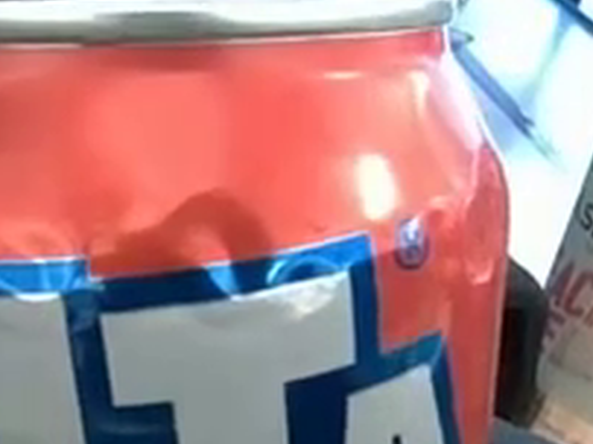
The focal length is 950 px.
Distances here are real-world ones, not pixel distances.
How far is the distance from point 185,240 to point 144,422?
13mm

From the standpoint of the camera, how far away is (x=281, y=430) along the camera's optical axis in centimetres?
6.8

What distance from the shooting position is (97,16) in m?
0.065

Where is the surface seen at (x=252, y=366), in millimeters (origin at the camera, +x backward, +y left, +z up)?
(-66, 3, -10)

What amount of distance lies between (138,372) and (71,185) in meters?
0.014

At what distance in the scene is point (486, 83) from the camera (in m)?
3.502

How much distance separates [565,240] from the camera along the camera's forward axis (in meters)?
0.269

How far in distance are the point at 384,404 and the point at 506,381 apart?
14.1 centimetres

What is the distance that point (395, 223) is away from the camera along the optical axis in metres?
0.071

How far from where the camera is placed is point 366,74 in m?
0.072

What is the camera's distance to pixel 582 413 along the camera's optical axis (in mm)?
270

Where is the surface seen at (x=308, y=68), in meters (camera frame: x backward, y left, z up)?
(-0.069, 0.000, 0.011)

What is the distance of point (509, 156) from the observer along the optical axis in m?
3.003

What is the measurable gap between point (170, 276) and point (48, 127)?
0.043 feet

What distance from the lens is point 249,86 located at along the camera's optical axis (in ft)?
0.220

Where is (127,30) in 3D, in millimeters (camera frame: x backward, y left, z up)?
(-65, 12, 13)
